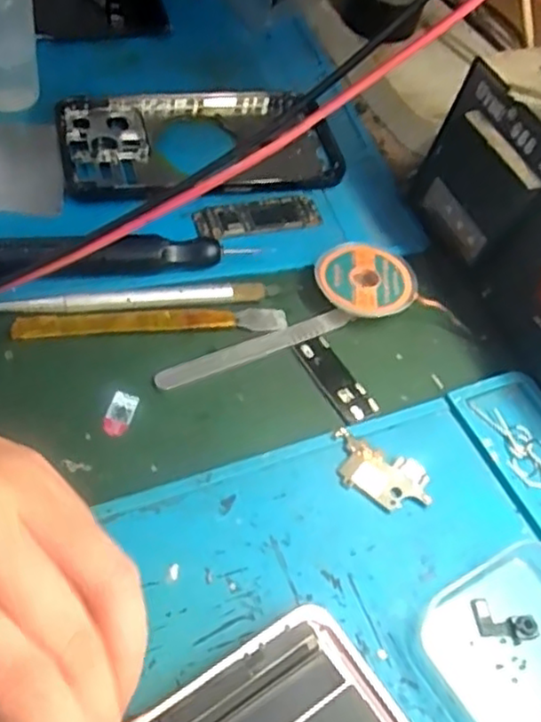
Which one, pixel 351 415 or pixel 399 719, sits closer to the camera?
pixel 399 719

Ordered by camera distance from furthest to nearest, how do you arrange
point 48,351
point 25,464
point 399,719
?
point 48,351
point 399,719
point 25,464

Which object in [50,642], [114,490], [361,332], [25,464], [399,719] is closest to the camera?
[50,642]

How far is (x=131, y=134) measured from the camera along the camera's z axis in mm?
345

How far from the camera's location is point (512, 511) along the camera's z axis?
0.27 meters

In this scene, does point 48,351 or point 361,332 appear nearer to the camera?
point 48,351

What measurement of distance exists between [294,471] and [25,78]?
9.98 inches

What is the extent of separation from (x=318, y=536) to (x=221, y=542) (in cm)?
3.6

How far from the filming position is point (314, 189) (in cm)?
35.3

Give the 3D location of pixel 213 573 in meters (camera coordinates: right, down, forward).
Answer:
(-0.021, 0.075, 0.234)

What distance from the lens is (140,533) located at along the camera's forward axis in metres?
0.23

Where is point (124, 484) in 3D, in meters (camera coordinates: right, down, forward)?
(-0.056, 0.047, 0.245)

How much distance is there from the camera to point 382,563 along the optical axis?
250mm

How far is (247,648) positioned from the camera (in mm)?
215

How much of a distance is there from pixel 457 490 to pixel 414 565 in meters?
0.04

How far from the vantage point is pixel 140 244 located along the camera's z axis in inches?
11.54

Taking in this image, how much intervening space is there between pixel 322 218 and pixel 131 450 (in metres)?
0.16

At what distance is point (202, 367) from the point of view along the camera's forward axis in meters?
0.28

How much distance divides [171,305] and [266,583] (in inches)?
4.98

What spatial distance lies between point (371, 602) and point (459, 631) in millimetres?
30

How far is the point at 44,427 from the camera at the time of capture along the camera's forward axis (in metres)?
0.25

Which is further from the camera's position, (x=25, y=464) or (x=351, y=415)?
(x=351, y=415)

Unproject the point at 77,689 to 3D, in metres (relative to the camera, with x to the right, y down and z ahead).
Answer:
(-0.047, 0.080, 0.154)
